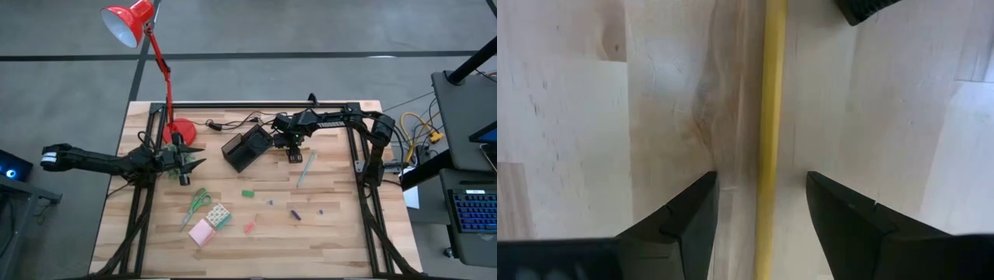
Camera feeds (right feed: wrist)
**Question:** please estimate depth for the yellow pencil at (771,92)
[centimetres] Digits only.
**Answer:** 9.9

